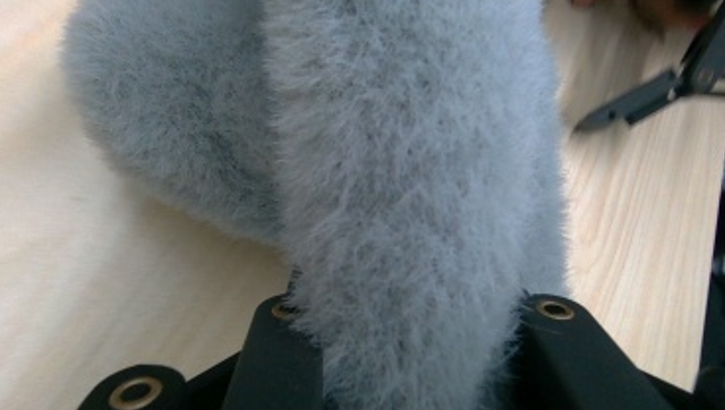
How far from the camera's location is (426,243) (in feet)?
0.217

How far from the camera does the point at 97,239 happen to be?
12.8 centimetres

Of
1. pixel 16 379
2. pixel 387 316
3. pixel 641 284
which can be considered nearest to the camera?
pixel 387 316

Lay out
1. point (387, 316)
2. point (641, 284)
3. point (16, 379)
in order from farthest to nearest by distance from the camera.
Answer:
1. point (641, 284)
2. point (16, 379)
3. point (387, 316)

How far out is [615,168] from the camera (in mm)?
211

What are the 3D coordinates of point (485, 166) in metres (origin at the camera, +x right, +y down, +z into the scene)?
(0.020, -0.006, 0.070)

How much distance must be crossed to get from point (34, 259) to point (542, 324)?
5.29 inches

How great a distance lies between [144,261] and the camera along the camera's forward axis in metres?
0.130

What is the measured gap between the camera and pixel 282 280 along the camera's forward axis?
5.55 inches

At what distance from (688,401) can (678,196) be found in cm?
19.5

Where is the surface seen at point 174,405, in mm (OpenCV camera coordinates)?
(-27, 28, 59)

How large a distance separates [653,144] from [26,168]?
0.273m

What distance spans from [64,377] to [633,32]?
313mm

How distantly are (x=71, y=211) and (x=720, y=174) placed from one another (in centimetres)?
30.6

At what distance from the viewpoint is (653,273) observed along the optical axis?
0.645 feet

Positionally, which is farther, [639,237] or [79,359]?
[639,237]

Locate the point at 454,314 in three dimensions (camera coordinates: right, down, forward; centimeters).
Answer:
(1.4, 1.7, 6.7)

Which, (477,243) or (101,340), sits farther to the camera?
(101,340)

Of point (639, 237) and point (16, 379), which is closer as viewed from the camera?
point (16, 379)

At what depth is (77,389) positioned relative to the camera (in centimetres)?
11.5

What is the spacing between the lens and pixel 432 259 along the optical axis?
6.6cm

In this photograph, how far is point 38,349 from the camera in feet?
0.376
